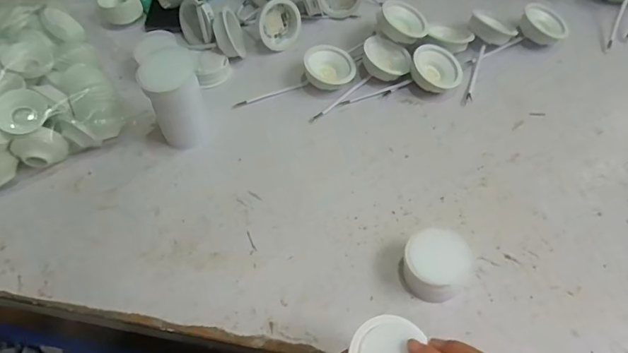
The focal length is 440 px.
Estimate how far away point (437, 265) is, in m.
0.416
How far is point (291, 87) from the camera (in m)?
0.584
